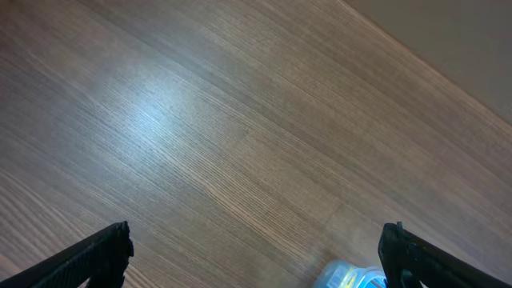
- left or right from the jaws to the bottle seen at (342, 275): Right
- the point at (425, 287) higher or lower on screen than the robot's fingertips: Lower
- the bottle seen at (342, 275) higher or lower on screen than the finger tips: Lower
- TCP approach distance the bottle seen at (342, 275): 16.3 centimeters
